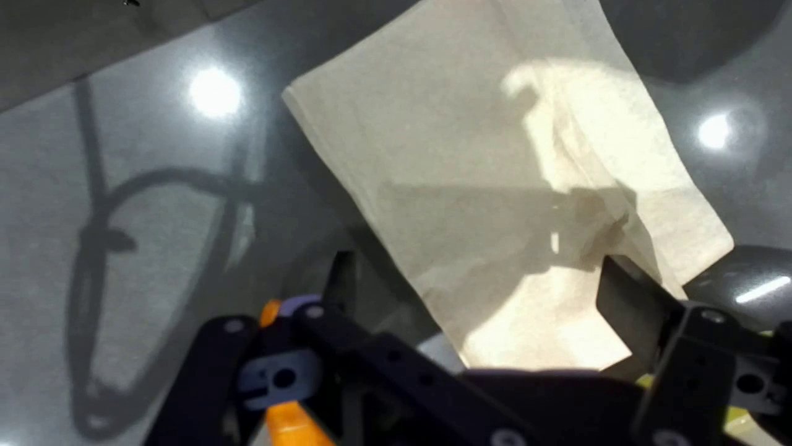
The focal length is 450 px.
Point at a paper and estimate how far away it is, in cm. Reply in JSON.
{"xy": [427, 142], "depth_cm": 18.7}
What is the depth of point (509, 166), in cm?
18.9
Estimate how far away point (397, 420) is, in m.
0.083
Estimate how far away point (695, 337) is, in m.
0.103
